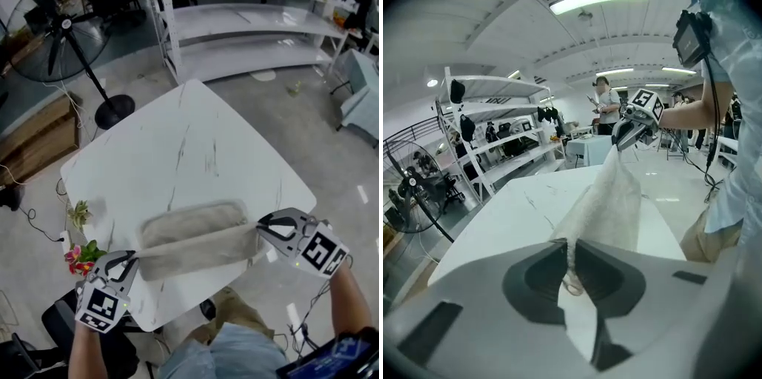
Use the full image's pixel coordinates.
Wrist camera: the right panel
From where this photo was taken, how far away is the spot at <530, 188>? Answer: 52.9 centimeters
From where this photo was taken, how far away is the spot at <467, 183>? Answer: 121.6 centimeters
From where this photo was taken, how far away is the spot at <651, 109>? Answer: 21.2 centimeters
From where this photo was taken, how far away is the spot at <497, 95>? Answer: 140.1 centimeters
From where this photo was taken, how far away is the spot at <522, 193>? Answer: 49.9 centimeters
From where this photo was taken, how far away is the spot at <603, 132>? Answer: 197.3 centimeters
